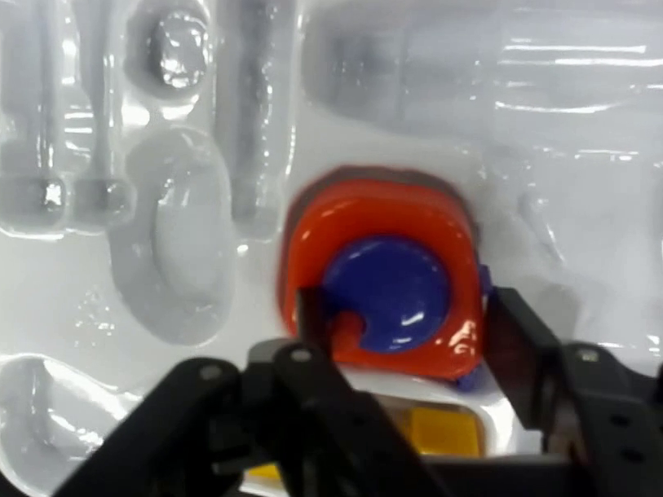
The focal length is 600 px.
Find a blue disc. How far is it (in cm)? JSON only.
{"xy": [386, 280], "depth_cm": 15.7}
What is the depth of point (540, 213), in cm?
18.5
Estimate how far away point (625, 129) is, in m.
0.184
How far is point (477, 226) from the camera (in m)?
0.181
